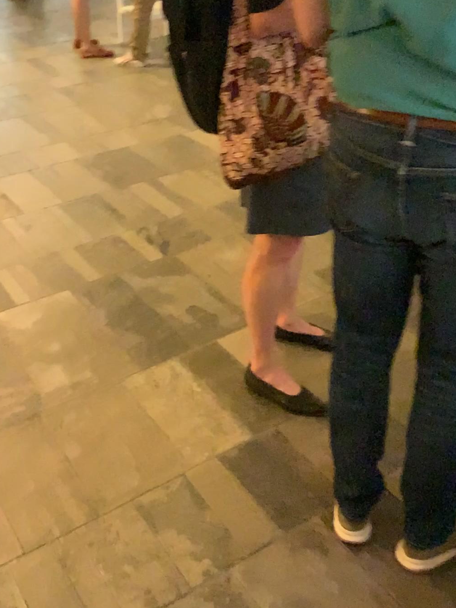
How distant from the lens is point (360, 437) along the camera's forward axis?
5.12 ft

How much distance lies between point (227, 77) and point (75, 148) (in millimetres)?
2390

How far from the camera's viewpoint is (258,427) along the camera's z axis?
2.03 m

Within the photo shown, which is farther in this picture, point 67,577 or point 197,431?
point 197,431

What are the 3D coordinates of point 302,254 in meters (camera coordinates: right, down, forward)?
(0.22, -0.15, 2.18)

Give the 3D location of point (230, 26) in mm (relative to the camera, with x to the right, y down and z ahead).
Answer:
(7, -589, 1505)

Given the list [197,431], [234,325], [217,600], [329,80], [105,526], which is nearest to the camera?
[329,80]

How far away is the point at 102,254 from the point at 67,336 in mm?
526

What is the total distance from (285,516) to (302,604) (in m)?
0.23

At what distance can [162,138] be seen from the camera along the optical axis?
152 inches

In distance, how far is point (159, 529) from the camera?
69.1 inches

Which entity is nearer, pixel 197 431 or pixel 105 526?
pixel 105 526

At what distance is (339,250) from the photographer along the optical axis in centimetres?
144

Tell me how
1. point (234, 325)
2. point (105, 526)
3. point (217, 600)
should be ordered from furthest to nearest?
point (234, 325)
point (105, 526)
point (217, 600)

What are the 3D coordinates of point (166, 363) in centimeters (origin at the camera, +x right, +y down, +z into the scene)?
(-19, 18, 228)

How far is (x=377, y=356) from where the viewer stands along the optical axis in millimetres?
1460

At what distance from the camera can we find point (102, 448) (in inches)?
78.0

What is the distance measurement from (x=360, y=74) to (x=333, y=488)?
97cm

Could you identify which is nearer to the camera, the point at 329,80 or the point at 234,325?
the point at 329,80

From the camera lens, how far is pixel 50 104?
444 cm

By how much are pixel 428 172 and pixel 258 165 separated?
53 centimetres

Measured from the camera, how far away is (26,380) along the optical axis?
223 centimetres

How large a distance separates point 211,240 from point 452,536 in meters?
1.59
